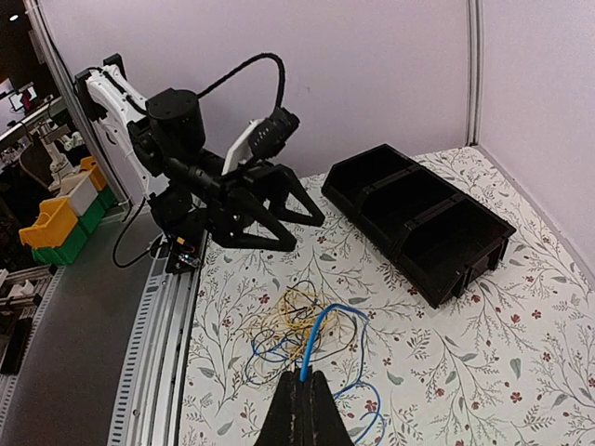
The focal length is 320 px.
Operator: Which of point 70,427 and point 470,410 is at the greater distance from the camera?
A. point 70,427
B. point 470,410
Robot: A
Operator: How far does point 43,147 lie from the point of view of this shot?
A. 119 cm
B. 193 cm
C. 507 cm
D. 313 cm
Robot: A
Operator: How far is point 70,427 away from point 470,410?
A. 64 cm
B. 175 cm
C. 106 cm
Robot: A
